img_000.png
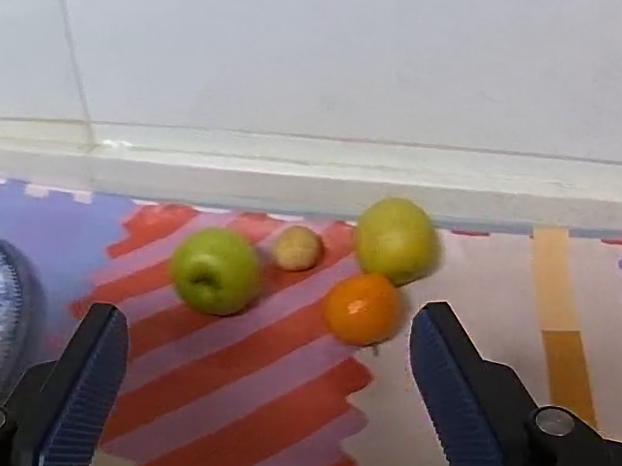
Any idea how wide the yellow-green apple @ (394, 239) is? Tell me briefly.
Around 47 millimeters, I'd say.
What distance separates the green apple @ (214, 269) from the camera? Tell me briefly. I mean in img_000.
Roughly 288 millimeters.
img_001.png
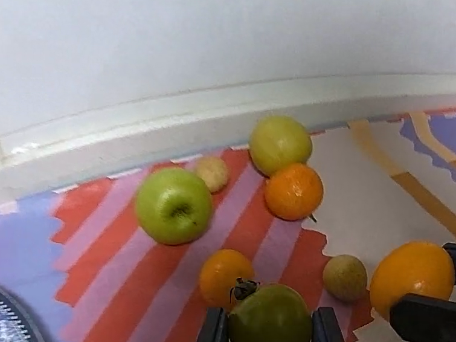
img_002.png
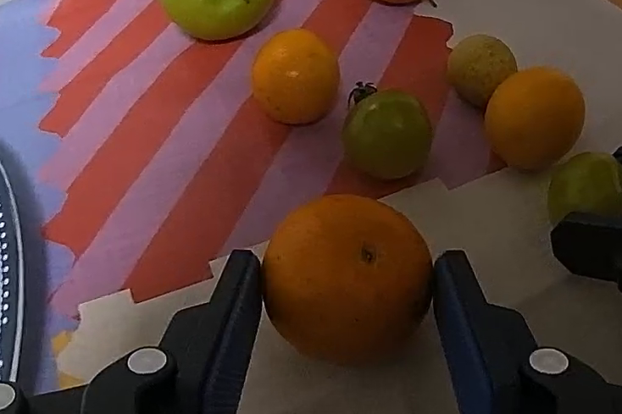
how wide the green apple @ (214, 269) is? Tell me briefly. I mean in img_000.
Looks like 49 millimeters.
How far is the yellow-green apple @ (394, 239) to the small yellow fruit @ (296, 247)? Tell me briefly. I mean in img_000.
Roughly 61 millimeters in a straight line.
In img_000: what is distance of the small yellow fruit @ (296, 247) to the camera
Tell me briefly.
The small yellow fruit @ (296, 247) sits about 326 millimeters away.
